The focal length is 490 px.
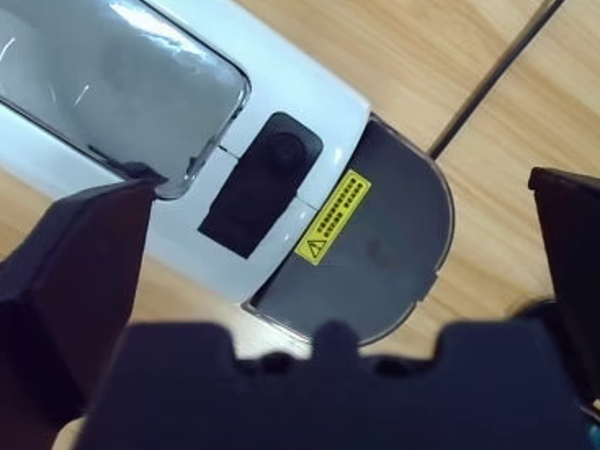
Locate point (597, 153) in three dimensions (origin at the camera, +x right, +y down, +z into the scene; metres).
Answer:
(0.260, -0.063, 0.406)

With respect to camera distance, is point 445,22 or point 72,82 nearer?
point 72,82

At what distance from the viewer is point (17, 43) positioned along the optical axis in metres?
0.150

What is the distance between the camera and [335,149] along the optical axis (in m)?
0.164

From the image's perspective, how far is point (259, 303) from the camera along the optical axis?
21.8 centimetres

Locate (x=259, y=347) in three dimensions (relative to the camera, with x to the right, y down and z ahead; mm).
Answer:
(-32, 97, 391)

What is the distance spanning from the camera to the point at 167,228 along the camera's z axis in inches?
6.51

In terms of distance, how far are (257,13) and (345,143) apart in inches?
9.61

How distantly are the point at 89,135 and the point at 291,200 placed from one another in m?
0.067

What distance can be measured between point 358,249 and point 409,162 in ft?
0.150

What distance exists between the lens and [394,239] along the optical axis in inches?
8.69

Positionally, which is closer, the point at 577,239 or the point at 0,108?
the point at 577,239

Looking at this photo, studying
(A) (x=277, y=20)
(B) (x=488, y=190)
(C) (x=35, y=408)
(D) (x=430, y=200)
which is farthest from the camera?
(B) (x=488, y=190)

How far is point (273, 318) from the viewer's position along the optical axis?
220 mm

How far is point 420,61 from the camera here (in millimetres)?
383

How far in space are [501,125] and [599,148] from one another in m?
0.095

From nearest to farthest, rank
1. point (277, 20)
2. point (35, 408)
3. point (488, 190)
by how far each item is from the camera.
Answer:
point (35, 408), point (277, 20), point (488, 190)

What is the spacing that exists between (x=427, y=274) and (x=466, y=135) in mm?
210

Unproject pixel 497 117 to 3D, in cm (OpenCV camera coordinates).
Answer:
(16.5, -9.0, 39.4)

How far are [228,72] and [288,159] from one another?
3.4 centimetres

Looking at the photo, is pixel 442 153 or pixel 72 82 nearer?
pixel 72 82

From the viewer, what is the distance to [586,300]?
92 mm

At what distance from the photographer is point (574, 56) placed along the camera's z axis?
1.295 ft
